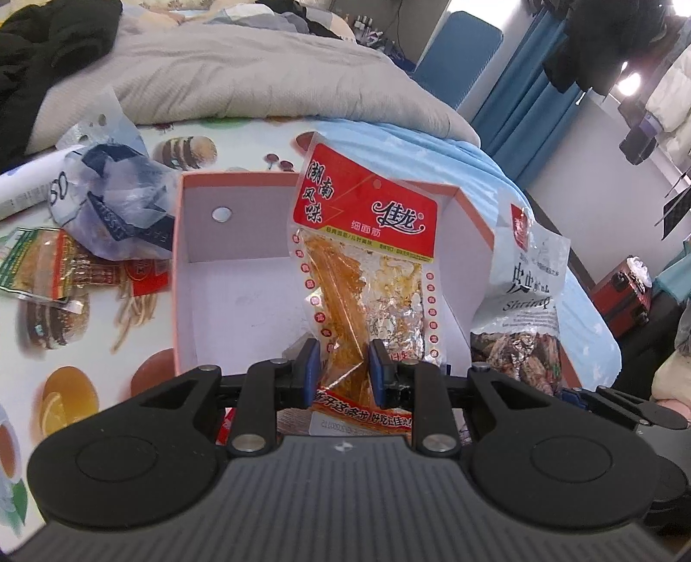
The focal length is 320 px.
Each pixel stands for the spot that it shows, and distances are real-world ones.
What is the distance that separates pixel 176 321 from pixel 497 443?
0.167 m

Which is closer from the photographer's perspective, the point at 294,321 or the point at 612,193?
the point at 294,321

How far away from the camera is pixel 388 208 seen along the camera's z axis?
18.7 cm

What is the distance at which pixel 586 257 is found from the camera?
169.9 centimetres

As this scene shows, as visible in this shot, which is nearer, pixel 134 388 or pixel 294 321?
pixel 134 388

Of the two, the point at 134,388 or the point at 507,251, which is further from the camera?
the point at 134,388

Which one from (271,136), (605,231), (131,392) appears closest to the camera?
(131,392)

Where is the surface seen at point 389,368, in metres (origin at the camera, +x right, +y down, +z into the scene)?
(0.016, 0.034, 0.110)

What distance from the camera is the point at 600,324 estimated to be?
520 mm

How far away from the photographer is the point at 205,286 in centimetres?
30.6

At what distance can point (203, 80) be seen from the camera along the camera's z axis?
44.9 cm

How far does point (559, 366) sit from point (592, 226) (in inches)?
82.23

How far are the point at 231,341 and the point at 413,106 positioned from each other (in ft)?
2.040

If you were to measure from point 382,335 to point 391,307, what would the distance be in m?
0.018

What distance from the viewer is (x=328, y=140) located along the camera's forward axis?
1.784 feet

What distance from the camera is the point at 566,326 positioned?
0.463m

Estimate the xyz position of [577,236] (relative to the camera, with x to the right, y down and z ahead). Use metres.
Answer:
(1.544, -0.235, 1.734)

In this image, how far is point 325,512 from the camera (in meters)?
0.042

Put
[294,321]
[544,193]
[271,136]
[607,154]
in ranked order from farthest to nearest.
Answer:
[544,193]
[607,154]
[271,136]
[294,321]

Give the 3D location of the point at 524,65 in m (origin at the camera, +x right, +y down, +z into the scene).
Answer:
(1.200, -1.382, 1.592)

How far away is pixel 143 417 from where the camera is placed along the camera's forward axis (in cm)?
6.0

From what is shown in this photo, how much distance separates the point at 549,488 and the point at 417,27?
1966 mm

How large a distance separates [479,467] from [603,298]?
65.07 inches
